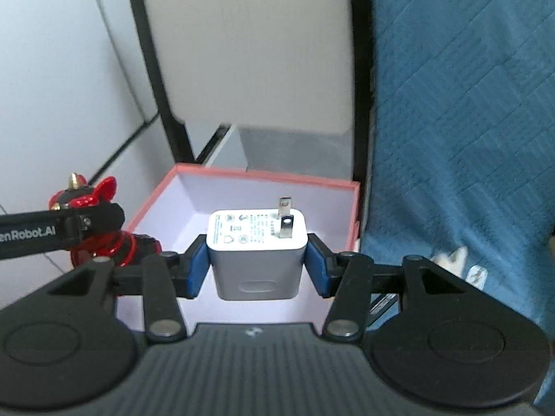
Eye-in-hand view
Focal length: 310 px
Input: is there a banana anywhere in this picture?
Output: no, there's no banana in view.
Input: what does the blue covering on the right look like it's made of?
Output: quilted fabric
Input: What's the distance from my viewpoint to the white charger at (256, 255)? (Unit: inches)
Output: Approximately 4.9 inches
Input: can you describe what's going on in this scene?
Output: a black gripper with blue-tipped fingers is holding a white plug charger in front of an open white box with a pinkish-red rim. blue quilted fabric covers the right side, with a few small items lying on it. on the left there's a shiny red object and a black piece with white lettering, with pale panels behind.
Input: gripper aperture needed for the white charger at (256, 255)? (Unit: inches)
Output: Approximately 1.7 inches
